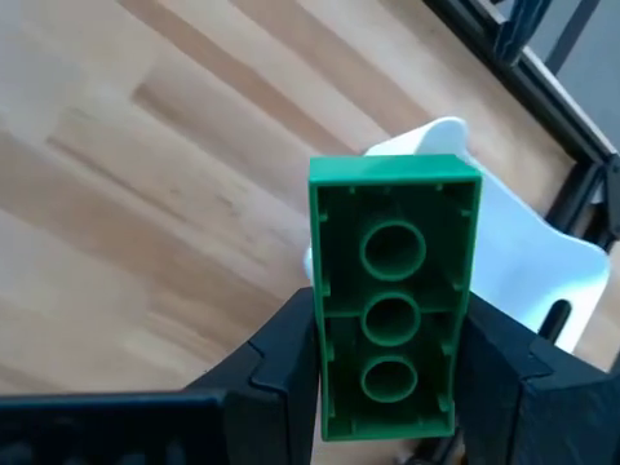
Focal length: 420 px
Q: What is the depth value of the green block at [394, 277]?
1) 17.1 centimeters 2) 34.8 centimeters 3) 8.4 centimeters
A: 3
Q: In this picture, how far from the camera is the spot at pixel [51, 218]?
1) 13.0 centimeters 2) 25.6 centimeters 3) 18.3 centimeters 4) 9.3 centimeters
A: 2
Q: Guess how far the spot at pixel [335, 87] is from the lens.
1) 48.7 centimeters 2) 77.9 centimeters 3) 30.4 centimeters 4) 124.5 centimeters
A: 3
